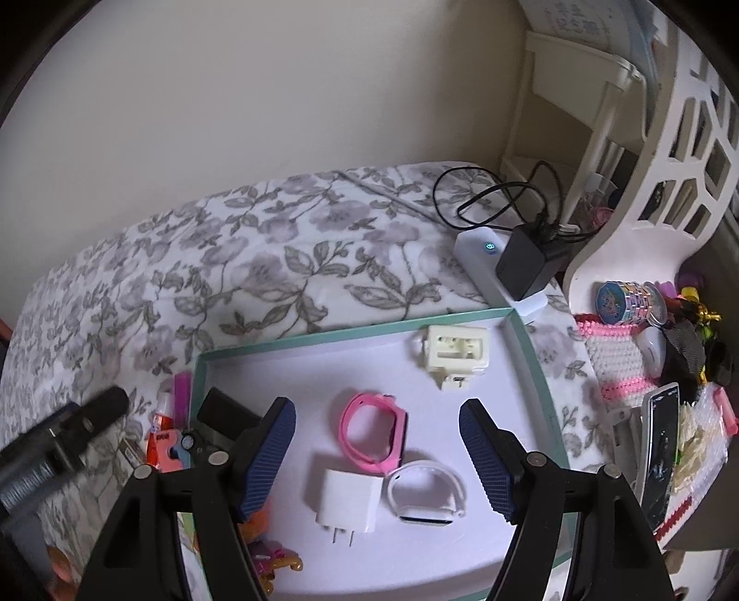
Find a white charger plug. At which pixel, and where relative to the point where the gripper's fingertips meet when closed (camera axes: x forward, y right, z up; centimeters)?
[347, 504], offset (3.3, -1.9, -8.3)

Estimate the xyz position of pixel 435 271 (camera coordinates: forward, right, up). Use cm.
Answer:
(29.5, 6.5, 5.7)

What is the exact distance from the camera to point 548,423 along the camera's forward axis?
193 millimetres

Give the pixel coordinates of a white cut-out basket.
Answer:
(670, 162)

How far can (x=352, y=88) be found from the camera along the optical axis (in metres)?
0.320

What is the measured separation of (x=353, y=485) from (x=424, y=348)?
0.431 ft

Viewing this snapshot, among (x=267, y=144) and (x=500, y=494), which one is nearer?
(x=500, y=494)

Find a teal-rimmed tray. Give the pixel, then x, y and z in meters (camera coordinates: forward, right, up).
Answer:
(351, 333), at (0.234, -0.019, -0.007)

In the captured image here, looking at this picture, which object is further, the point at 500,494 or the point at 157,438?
the point at 157,438

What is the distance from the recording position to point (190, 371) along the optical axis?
0.242 meters

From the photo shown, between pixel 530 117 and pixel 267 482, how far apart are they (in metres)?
0.597

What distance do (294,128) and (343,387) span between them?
39.5 centimetres

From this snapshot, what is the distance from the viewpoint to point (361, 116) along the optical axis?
14.25 inches

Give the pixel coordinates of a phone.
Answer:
(661, 453)

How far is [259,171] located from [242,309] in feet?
0.906

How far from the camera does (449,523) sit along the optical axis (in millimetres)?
150

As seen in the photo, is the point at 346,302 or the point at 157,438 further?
the point at 346,302

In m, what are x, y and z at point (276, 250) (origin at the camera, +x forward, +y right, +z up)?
(0.316, -0.117, 0.090)

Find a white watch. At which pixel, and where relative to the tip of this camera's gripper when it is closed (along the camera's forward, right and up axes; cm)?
(425, 495), offset (5.8, 3.8, -9.3)

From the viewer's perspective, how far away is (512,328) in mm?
240

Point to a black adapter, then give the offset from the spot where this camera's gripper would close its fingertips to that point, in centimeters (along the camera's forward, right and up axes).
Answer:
(527, 268), offset (8.1, 12.7, 8.4)

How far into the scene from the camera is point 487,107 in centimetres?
35.9

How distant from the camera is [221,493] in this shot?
0.058 meters
